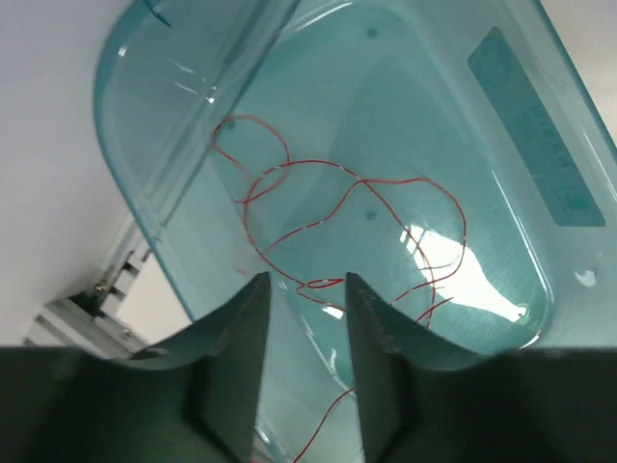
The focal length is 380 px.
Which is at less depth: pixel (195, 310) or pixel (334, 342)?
That's pixel (195, 310).
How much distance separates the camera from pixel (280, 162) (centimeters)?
The camera is 30.2 cm from pixel (280, 162).
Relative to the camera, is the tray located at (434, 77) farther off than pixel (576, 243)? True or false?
True.
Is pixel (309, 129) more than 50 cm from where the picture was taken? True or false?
False.
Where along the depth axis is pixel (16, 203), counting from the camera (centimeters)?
Looks like 25.9 cm.
